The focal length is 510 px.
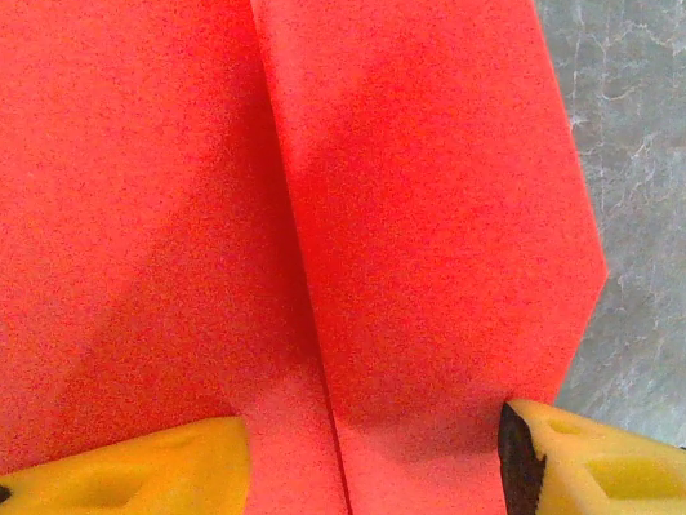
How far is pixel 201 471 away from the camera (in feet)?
0.25

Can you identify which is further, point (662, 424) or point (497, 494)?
point (662, 424)

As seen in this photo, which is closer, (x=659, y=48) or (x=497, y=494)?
(x=497, y=494)

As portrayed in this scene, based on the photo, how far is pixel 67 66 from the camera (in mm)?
61

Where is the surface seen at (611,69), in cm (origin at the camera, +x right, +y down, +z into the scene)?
(7.6, -5.3, 13.7)

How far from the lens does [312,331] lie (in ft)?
0.29

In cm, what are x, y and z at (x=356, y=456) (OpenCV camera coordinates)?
(0.3, 3.8, 9.8)

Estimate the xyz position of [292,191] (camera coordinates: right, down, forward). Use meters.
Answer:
(-0.008, -0.010, 0.078)

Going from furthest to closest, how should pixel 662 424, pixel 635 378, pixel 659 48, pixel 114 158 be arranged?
pixel 662 424 > pixel 635 378 > pixel 659 48 > pixel 114 158

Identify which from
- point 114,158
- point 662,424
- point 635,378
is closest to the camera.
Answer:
point 114,158

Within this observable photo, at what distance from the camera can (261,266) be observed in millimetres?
81

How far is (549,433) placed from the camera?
0.08m

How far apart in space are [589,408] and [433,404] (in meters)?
0.12

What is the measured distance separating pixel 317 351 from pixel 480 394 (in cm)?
3.4

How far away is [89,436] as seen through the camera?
0.07 meters

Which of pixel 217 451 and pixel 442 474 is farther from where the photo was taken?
pixel 442 474

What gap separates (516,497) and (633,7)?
13.3cm

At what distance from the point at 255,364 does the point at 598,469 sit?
53mm

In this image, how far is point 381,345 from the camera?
0.09 metres

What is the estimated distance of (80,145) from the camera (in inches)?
2.53

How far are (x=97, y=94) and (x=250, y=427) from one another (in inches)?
2.26

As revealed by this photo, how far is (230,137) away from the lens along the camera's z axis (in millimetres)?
73
